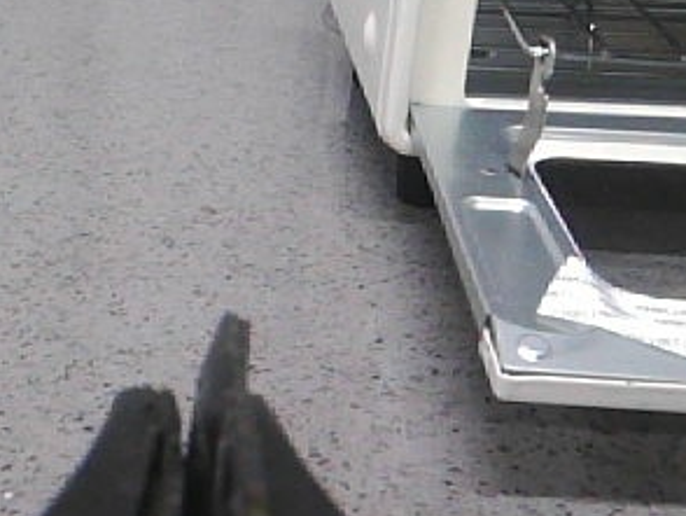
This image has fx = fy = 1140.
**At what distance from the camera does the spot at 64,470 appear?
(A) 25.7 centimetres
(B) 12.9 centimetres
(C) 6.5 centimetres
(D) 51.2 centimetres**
(A) 25.7 centimetres

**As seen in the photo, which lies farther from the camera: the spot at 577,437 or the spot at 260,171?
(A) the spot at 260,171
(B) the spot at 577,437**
(A) the spot at 260,171

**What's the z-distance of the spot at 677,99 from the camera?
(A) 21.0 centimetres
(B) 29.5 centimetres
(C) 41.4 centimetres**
(C) 41.4 centimetres

